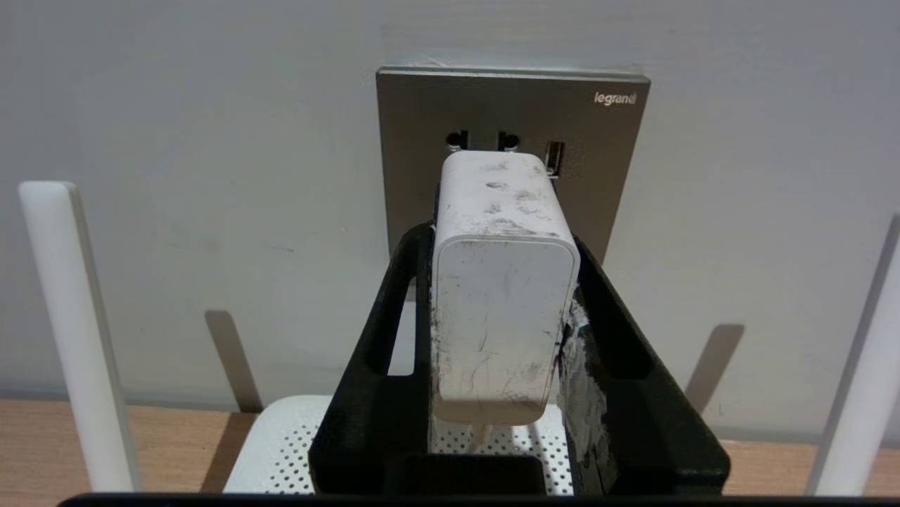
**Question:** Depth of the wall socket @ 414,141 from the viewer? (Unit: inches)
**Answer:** About 5.9 in from the camera.

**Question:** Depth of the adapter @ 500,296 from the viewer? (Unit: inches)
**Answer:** About 3.8 in from the camera.

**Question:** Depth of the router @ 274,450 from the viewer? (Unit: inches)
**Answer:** About 7.9 in from the camera.

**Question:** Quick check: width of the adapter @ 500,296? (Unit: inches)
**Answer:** Around 1.2 in across.

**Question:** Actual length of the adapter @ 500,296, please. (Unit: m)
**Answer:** Roughly 0.070 m.

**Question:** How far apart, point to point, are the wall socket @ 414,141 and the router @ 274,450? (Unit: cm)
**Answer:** It comes to 14.8 cm.

